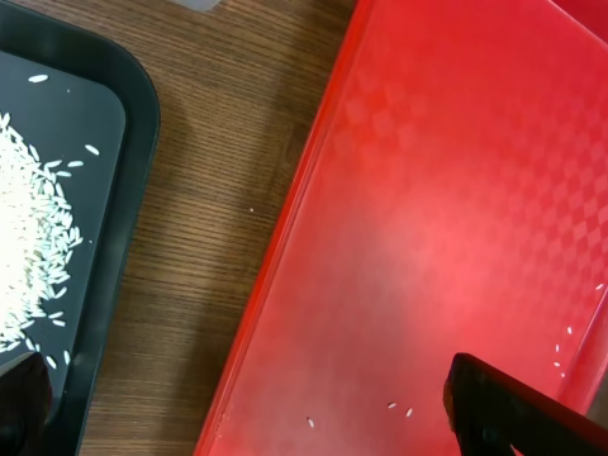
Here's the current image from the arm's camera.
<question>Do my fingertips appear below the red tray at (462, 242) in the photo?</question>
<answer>yes</answer>
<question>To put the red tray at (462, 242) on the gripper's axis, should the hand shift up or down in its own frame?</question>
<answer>down</answer>
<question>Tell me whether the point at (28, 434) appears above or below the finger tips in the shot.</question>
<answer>below</answer>
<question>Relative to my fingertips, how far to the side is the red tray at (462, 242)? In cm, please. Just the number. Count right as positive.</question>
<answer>+13.2</answer>
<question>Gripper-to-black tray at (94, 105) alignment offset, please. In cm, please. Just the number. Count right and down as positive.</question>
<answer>-6.6, -4.3</answer>
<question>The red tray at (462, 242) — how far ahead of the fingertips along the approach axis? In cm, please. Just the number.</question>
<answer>15.4</answer>
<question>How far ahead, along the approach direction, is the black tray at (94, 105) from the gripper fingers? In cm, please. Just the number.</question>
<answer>10.8</answer>
